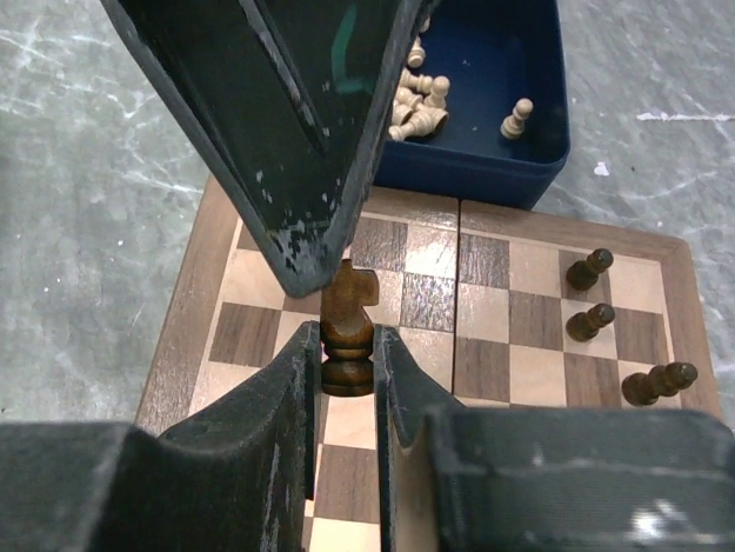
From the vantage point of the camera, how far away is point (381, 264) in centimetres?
27.5

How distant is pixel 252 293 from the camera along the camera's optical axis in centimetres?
26.0

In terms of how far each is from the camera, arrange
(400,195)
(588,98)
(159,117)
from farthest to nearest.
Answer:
(588,98) → (159,117) → (400,195)

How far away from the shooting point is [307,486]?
0.352 feet

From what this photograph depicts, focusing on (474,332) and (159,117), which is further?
(159,117)

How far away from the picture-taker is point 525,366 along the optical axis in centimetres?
25.9

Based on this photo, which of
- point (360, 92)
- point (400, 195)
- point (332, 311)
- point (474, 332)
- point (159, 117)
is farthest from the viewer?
point (159, 117)

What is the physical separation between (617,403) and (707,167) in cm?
21.9

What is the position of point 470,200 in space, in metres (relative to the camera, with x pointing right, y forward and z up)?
(0.061, 0.299, 0.044)

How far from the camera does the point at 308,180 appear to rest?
0.118 metres

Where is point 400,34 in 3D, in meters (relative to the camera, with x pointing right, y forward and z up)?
(0.007, 0.109, 0.052)

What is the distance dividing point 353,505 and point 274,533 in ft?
0.536

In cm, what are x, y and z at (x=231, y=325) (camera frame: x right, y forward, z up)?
(-6.7, 25.1, -2.4)

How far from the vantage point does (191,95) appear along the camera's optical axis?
107mm

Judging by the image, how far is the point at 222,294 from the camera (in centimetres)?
25.8

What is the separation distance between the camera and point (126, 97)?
1.100 ft

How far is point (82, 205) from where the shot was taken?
298 mm

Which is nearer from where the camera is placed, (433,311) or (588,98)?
(433,311)

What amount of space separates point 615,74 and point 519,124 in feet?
0.400

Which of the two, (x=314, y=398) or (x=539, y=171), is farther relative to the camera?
(x=539, y=171)

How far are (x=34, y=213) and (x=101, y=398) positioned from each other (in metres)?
0.120

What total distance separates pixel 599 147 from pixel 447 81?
12.3cm

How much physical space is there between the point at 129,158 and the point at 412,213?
0.584 ft
